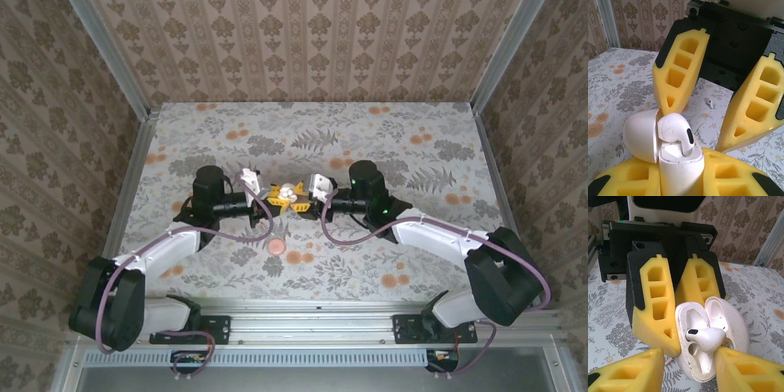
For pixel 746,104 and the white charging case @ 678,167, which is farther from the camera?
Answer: Pixel 746,104.
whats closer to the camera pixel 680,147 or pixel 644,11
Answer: Pixel 680,147.
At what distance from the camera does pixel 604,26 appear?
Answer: Approximately 72.8 cm.
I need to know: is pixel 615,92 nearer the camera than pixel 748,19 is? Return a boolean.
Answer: False
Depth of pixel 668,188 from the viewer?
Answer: Approximately 6.3 cm.
